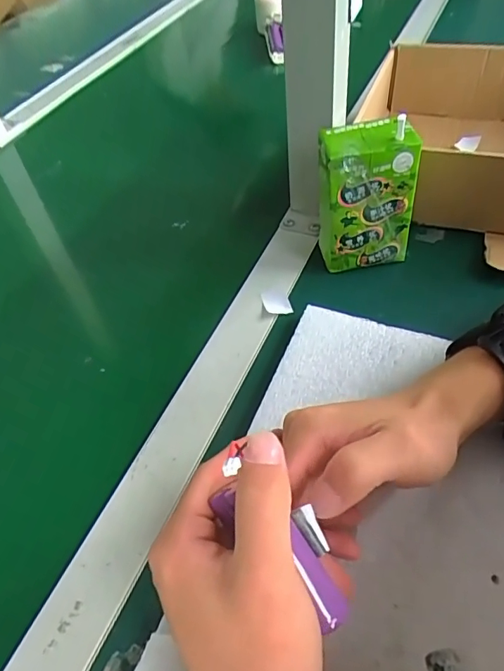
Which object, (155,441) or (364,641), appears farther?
(155,441)

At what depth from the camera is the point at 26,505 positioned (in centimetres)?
61.3

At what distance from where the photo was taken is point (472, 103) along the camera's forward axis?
59.7cm

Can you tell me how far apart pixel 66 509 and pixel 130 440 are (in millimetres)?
122

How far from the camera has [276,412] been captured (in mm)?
316

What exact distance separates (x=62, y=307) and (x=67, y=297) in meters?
0.026

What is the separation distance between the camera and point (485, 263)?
0.382m

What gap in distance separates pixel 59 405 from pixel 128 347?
23.3 centimetres

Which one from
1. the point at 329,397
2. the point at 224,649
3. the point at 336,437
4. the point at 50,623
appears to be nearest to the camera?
the point at 224,649

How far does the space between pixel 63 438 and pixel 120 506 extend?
0.391m

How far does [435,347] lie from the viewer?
0.332 m

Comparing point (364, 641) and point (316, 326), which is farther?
point (316, 326)

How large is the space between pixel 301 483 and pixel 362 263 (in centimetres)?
22.6

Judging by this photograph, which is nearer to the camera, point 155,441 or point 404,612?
point 404,612

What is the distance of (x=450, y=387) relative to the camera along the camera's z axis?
25.8 centimetres

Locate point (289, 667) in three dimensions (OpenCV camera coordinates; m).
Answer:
(0.013, 0.116, 0.170)

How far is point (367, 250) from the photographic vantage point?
391 millimetres

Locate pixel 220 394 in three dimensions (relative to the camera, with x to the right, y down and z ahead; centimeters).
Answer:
(-2.2, 4.2, 34.7)

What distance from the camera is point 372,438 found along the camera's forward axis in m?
0.212

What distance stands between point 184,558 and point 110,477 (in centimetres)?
51.2

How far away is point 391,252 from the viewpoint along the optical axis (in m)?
0.395

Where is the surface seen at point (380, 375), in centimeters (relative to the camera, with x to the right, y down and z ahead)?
(8.6, 2.7, 32.7)

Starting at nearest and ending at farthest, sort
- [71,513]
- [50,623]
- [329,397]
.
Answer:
[50,623] < [329,397] < [71,513]
